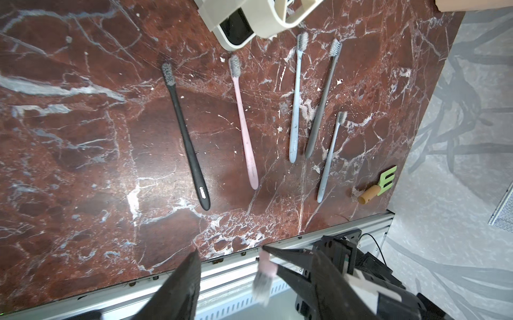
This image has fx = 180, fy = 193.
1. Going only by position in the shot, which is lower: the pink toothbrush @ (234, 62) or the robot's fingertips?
the robot's fingertips
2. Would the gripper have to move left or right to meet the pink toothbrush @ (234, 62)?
left
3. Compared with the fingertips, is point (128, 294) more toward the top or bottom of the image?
bottom
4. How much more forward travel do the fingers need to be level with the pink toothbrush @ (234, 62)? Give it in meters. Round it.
around 0.18 m
